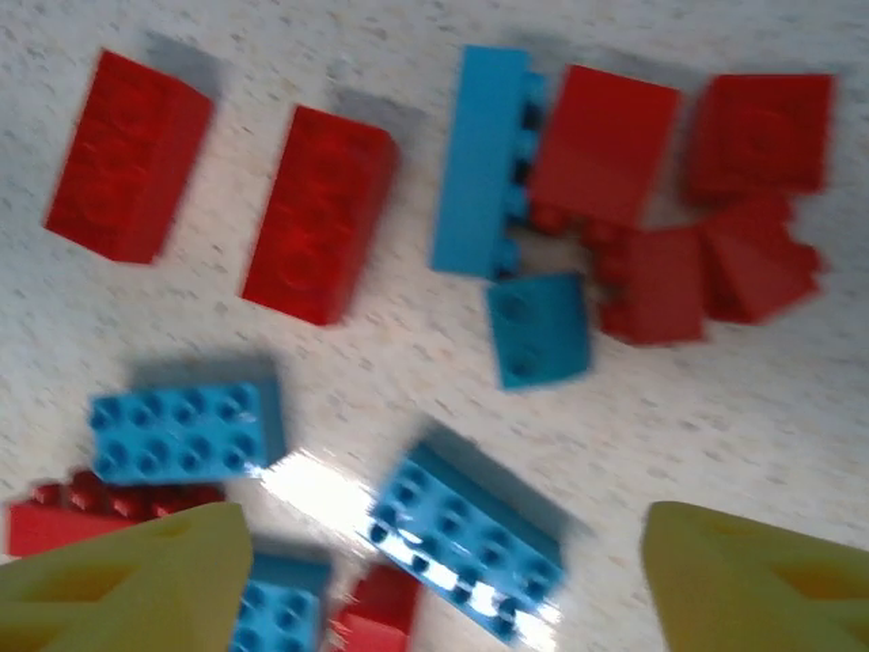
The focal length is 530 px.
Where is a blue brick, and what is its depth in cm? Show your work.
Position in the image: (498, 101)
Edge pixels: (472, 274), (508, 49)
Apparent span = √((508 − 472)² + (274 − 49)²) = 228 px
Physical span ≈ 6.3 cm
Distance = focal length × physical span / apparent span = 530 × 6.3 / 228 = 14.6 cm
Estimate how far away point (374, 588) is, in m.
0.177
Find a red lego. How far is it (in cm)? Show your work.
Position in the image: (143, 121)
Edge pixels: (95, 251), (160, 72)
Apparent span = √((160 − 95)² + (251 − 72)²) = 190 px
Physical span ≈ 6.3 cm
Distance = focal length × physical span / apparent span = 530 × 6.3 / 190 = 17.6 cm
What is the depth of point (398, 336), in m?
0.186
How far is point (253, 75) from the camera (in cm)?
18.9
